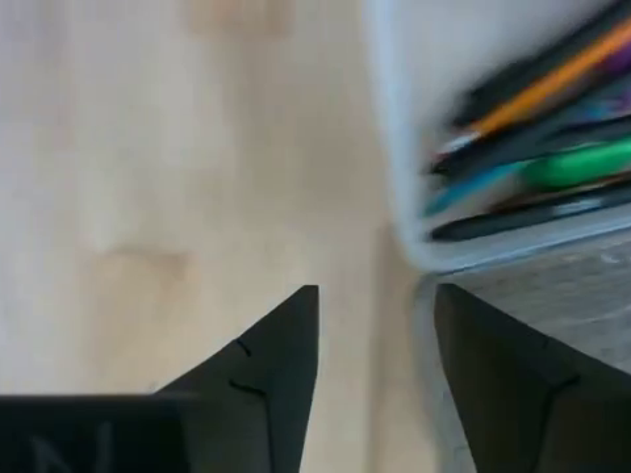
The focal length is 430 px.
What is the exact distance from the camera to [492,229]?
199 mm

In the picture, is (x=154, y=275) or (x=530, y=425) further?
(x=154, y=275)

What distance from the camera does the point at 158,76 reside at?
0.590 ft

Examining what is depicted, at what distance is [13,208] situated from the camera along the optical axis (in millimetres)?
190

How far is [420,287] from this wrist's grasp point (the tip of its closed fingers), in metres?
0.11

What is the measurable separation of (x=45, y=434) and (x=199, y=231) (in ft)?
0.56

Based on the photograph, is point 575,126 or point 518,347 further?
point 575,126

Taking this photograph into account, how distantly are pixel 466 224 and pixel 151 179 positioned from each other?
0.476 feet

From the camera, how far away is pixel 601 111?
0.19 metres

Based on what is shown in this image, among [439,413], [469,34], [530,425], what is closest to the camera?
[530,425]

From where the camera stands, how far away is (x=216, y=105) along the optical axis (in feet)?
0.61

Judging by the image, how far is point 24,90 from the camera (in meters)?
0.18

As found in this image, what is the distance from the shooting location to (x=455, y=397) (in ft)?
0.30

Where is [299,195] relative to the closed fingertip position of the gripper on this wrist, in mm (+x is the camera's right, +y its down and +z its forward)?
(-26, -37, 90)

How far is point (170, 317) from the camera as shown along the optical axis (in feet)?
0.69

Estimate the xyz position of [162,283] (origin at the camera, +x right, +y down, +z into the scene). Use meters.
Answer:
(-0.071, 0.022, 0.204)

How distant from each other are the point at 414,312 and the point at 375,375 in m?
0.04

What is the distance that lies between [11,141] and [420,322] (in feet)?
0.66

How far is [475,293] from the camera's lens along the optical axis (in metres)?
0.22

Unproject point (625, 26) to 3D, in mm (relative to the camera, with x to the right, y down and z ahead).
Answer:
(138, -94, 179)

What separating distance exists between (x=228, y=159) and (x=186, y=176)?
0.065 ft

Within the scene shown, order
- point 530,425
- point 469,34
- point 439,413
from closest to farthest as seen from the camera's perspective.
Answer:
1. point 530,425
2. point 469,34
3. point 439,413

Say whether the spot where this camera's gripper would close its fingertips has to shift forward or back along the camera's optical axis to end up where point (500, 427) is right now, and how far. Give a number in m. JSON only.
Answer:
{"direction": "back", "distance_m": 0.036}

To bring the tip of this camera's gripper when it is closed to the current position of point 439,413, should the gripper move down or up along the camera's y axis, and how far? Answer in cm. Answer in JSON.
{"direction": "down", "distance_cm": 8.2}

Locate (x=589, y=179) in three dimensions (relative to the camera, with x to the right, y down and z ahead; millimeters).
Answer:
(136, -28, 202)

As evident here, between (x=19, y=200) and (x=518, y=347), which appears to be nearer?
(x=518, y=347)

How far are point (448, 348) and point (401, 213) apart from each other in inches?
4.60
